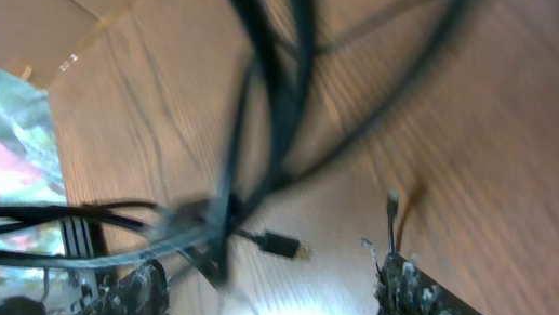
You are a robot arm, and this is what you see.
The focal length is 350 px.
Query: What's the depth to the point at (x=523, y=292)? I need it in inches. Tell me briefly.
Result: Approximately 11.7 in.
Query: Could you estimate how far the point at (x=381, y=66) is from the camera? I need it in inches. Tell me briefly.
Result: Maybe 16.3 in.
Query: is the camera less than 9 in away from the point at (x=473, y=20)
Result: No
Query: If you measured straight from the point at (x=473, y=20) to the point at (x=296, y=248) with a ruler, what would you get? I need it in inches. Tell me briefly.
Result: Somewhere around 12.2 in.
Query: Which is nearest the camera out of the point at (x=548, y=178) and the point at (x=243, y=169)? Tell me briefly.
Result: Should be the point at (x=548, y=178).
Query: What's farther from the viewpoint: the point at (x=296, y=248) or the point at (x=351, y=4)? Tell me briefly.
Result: The point at (x=351, y=4).
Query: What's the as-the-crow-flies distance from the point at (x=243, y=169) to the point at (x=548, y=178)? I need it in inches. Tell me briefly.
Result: My estimate is 12.3 in.
